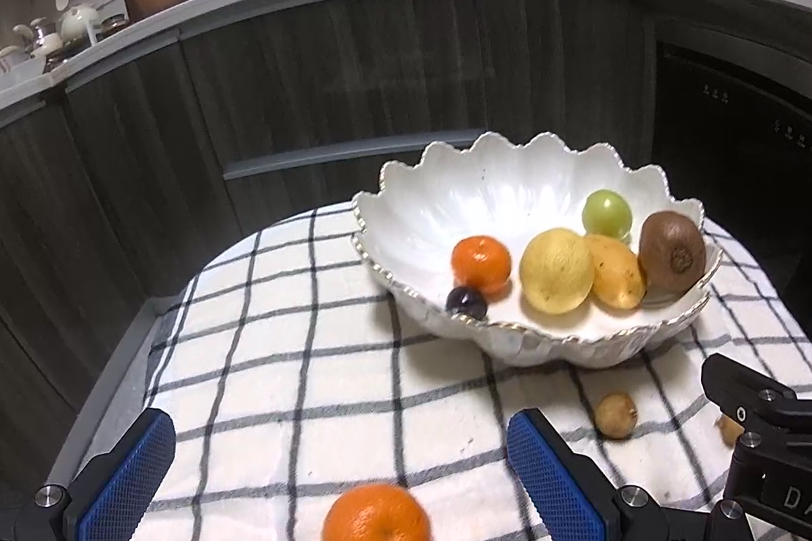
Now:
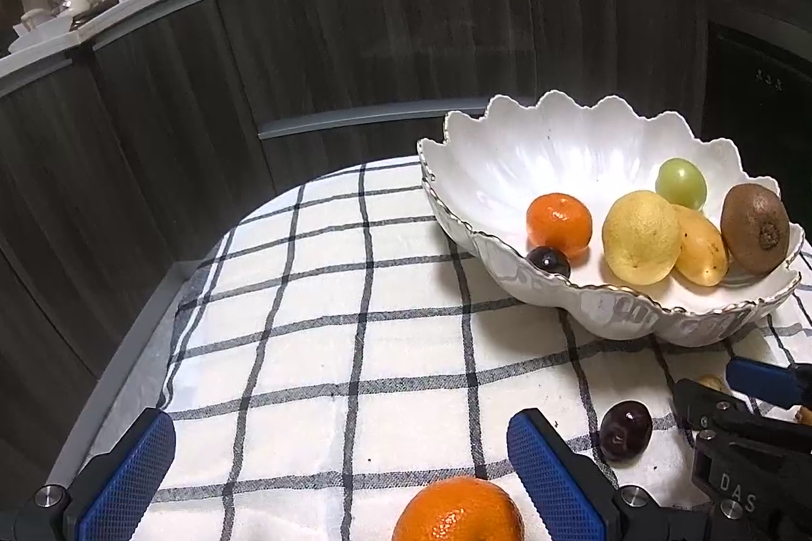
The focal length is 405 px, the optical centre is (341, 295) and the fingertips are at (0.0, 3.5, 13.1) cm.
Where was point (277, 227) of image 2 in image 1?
[236, 273]
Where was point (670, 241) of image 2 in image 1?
[579, 274]
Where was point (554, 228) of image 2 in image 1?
[473, 268]
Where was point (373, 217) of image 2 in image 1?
[320, 262]
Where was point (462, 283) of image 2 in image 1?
[394, 320]
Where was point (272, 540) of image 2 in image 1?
[232, 539]
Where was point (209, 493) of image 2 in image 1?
[181, 504]
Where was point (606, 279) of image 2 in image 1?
[523, 309]
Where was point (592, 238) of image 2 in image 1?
[511, 274]
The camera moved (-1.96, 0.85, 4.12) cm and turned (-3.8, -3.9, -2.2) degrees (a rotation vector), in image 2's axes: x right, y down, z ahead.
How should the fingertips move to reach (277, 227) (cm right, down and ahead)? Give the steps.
In image 1: (236, 273)
Lens distortion: small
Corrected for the turn = (236, 273) rotated by (3.8, 3.9, 2.2) degrees = (266, 243)
Shift in y = 243 - 227 = 16 px
Pixels from centre = 243 - 295 = -52 px
Depth = (focal length * move down - pixels from centre * move ahead) / shift = (405 * 0.85 - (-52) * 4.12) / 16 = (344.25 - (-214.24)) / 16 = 558.49 / 16 = 34.9 cm
Right of the camera ≈ -5.6 cm
Down from the camera ≈ -6.0 cm
From the fingertips = (right, down, depth) - fingertips = (-5.6, -6.0, 34.9) - (0.0, 3.5, 13.1) = (-5.6, -9.5, 21.8) cm
Would the fingertips close on that exact spot? no
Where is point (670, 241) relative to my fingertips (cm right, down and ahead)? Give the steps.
In image 1: (579, 274)
Lens distortion: too large to triangulate
Estimated depth ≈ 16.9 cm
Right of the camera ≈ 18.4 cm
Down from the camera ≈ -3.0 cm
From the fingertips = (right, down, depth) - fingertips = (18.4, -3.0, 16.9) - (0.0, 3.5, 13.1) = (18.4, -6.5, 3.8) cm
Would the fingertips close on that exact spot? no
